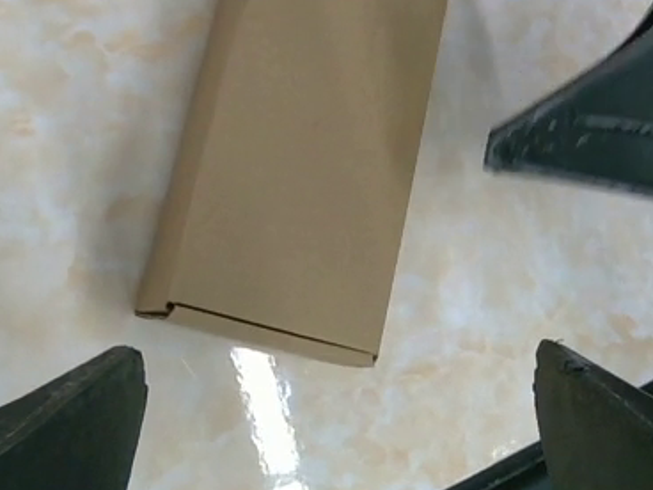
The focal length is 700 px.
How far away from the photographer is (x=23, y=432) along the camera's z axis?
3.74 inches

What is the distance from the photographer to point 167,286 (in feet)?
0.824

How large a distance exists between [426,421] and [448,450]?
21 millimetres

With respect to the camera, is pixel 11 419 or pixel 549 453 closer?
pixel 11 419

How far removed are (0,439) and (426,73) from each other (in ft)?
0.851

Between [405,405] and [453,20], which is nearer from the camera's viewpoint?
[405,405]

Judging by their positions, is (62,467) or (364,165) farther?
(364,165)

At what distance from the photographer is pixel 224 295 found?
0.257 metres

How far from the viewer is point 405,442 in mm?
352

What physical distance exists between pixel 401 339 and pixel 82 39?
0.671 feet

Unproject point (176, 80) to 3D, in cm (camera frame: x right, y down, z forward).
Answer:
(-6.6, -7.2, 30.9)

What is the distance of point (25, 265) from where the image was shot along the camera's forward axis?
10.71 inches

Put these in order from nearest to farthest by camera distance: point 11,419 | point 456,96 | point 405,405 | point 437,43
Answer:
point 11,419, point 437,43, point 405,405, point 456,96

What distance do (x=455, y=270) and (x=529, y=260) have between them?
56 mm

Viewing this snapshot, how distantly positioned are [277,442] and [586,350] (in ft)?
0.698

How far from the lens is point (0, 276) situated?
26.7 centimetres

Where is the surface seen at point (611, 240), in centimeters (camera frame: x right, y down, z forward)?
(18.2, -0.3, 44.2)

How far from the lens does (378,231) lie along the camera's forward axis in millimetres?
292

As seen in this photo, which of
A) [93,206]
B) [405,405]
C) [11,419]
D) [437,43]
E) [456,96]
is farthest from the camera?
[456,96]

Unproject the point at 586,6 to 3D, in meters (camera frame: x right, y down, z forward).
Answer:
(0.167, -0.153, 0.449)

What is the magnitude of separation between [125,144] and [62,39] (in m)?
0.048

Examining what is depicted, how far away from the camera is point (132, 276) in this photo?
292 mm

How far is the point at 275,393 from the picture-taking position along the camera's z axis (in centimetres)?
31.9
